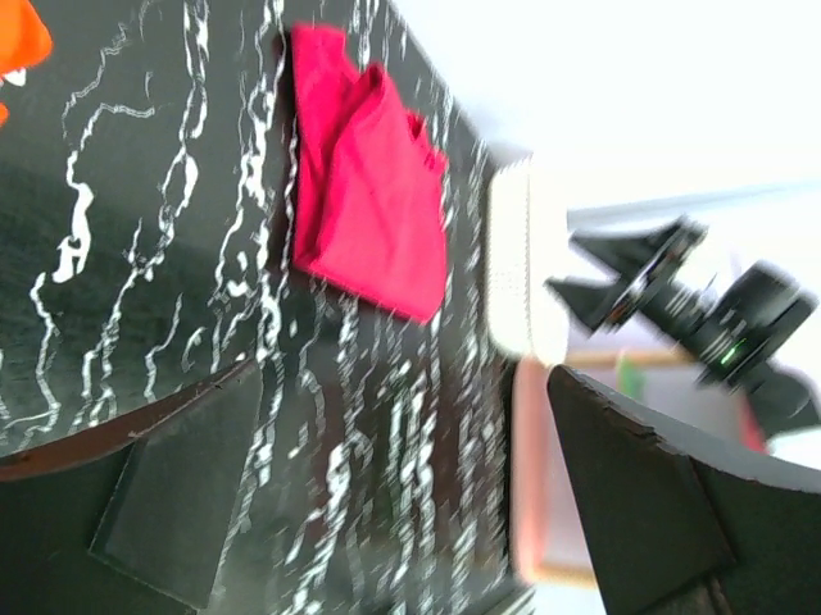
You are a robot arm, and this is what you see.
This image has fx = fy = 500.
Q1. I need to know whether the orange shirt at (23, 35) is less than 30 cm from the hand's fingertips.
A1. yes

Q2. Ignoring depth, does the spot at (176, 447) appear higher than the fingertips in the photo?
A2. No.

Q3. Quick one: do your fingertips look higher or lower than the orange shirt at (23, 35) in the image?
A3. In the image, the fingertips appear lower than the orange shirt at (23, 35).

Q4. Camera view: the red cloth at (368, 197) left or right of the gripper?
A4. It's left for the red cloth at (368, 197).

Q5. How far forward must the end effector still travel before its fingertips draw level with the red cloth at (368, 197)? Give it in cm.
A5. I'd say 28 cm.

